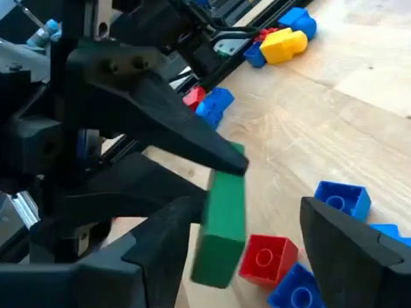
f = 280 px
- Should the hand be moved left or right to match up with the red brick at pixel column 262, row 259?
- Right
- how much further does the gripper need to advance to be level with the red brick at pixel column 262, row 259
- ~0.068 m
